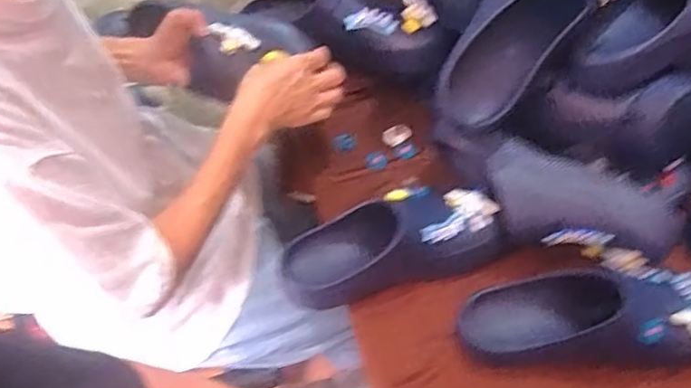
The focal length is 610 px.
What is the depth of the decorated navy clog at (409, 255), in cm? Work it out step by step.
Endpoints: (282, 272), (499, 214)
True size ~ 25.9 cm
Apparent size = sqrt((499 - 282)**2 + (272 - 214)**2) = 225 px
Depth = focal length * true size / apparent size = 610 * 25.9 / 225 = 70.2 cm
